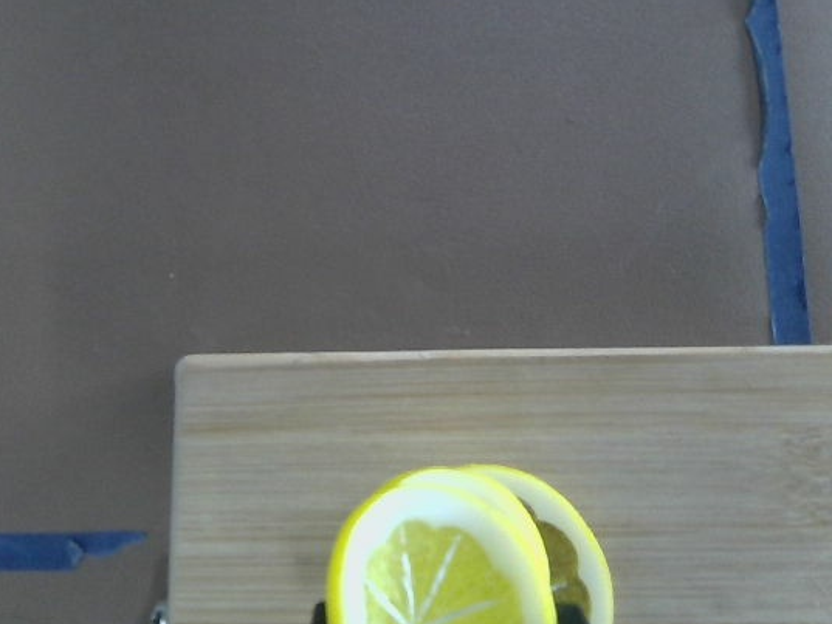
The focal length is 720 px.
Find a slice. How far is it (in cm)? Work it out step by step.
Location: (428, 558)
Endpoints: (333, 555), (533, 555)
Size in the image = 533 - 333 = 200 px
Real size ≈ 3.6 cm
Distance from the camera = focal length × real size / size in the image = 720 × 3.6 / 200 = 13.0 cm
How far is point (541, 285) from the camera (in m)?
0.202
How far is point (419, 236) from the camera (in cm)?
20.6
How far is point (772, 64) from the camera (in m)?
0.206
